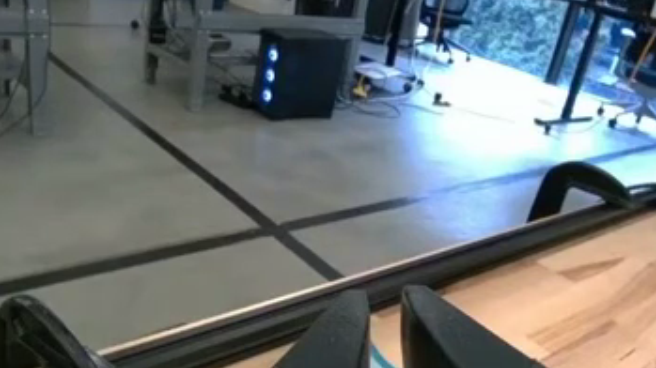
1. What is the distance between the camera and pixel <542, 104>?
The camera is 477.5 cm from pixel <542, 104>.
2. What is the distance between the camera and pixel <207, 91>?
The camera is 383.0 cm from pixel <207, 91>.
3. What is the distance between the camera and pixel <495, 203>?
The camera is 295.6 cm from pixel <495, 203>.
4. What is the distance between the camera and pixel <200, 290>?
The camera is 187.2 cm from pixel <200, 290>.
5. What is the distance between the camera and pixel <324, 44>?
The camera is 347.5 cm from pixel <324, 44>.
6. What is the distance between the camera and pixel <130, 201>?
The camera is 233.6 cm from pixel <130, 201>.
